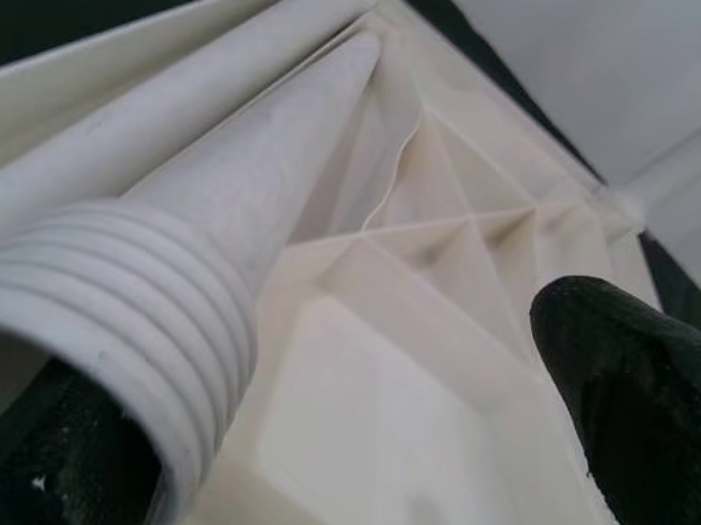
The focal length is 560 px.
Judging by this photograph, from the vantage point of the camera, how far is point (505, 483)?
19.5 centimetres

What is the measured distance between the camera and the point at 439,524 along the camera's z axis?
0.166 metres

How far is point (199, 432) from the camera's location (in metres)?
0.070

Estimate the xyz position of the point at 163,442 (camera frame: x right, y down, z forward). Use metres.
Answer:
(-0.022, 0.021, 0.064)

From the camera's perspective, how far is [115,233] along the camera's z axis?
6.9cm

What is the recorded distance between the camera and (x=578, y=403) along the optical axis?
0.090 m

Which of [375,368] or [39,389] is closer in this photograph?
[39,389]

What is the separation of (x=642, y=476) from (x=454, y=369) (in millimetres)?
135

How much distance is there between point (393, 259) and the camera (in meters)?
0.202

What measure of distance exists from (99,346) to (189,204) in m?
0.035

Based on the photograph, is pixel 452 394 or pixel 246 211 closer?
pixel 246 211

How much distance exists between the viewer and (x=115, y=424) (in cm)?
6.2

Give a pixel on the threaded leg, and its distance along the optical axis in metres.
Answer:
[177, 244], 0.071 metres

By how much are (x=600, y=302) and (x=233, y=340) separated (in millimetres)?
55

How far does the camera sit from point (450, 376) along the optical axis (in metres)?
0.209

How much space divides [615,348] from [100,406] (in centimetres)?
6.7

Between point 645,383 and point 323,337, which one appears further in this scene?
point 323,337

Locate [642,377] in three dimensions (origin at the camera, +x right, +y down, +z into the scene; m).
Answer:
(0.037, 0.015, 0.072)
